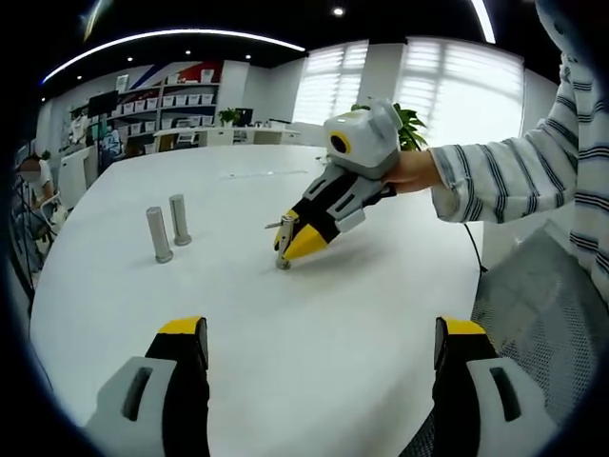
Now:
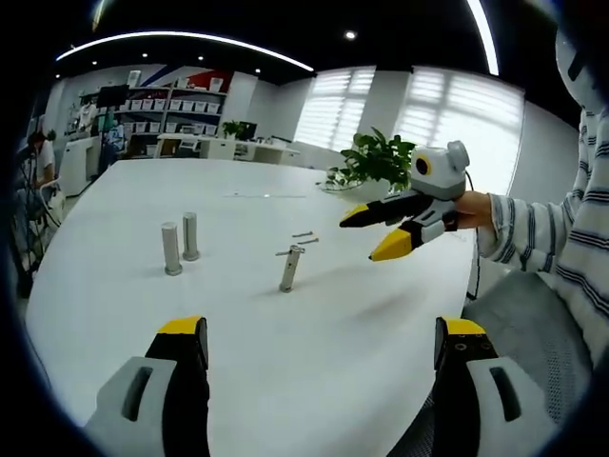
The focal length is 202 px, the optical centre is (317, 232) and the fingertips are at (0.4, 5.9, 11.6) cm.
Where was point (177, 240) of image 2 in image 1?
[163, 225]
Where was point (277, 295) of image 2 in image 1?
[274, 273]
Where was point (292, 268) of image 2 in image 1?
[286, 241]
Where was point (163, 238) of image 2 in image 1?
[149, 224]
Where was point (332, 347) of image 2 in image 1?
[335, 328]
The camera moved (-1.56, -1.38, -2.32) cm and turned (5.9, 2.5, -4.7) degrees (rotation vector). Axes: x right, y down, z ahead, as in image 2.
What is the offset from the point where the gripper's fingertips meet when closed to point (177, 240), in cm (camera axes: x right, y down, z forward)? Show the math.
Match in image 1: (163, 225)
Lens distortion: too large to triangulate
Estimated depth ≈ 19.8 cm
Right of the camera ≈ -16.8 cm
Down from the camera ≈ 1.0 cm
From the fingertips = (right, down, depth) - fingertips = (-16.8, 1.0, 19.8) - (0.4, 5.9, 11.6) = (-17.2, -4.9, 8.2) cm
Between the fingers? no
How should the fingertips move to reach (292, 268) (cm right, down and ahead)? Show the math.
Match in image 1: (286, 241)
Lens distortion: small
Without the rotation = (286, 241) rotated by (-5.9, -2.5, 4.7) degrees = (275, 259)
Disparity in x = 275 - 292 = -17 px
Pixels from centre = 275 - 317 = -42 px
Depth = (focal length × move right - pixels from centre × move ahead) / disparity = (202 × (-1.56) - (-42) × (-2.32)) / (-17) = (-315.12 - 97.44) / (-17) = -412.56 / (-17) = 24.3 cm
Right of the camera = (x - centre x) × depth / focal length = (292 - 317) × 24.3 / 202 = -3.0 cm
Down from the camera = (y - centre y) × depth / focal length = (268 - 232) × 24.3 / 202 = 4.3 cm
From the fingertips = (right, down, depth) - fingertips = (-3.0, 4.3, 24.3) - (0.4, 5.9, 11.6) = (-3.4, -1.6, 12.7) cm
Between the fingers? no
